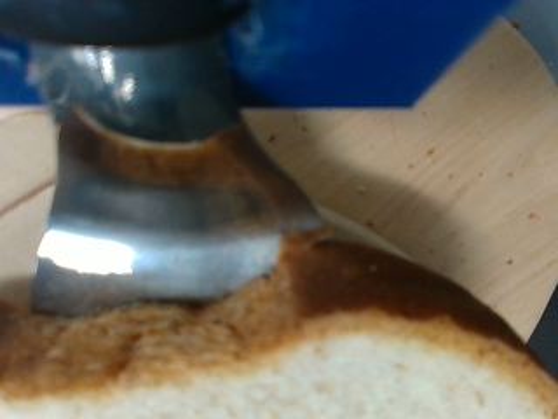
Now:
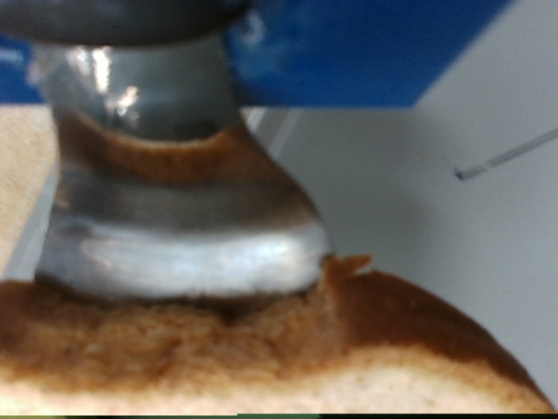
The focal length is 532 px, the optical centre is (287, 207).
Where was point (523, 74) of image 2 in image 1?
out of view
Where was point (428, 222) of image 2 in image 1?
out of view
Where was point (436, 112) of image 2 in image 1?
out of view
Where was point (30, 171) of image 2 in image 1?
out of view
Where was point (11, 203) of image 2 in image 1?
out of view
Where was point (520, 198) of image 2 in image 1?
out of view
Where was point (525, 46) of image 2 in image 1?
out of view
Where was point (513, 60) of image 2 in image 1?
out of view
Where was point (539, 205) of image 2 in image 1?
out of view
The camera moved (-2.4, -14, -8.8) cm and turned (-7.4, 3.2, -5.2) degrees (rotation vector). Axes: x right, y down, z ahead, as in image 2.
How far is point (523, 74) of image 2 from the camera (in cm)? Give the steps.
Match in image 1: out of view, so can't triangulate
Estimated depth: about 17.1 cm
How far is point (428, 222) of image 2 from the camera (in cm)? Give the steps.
Match in image 1: out of view, so can't triangulate
Estimated depth: about 18.1 cm
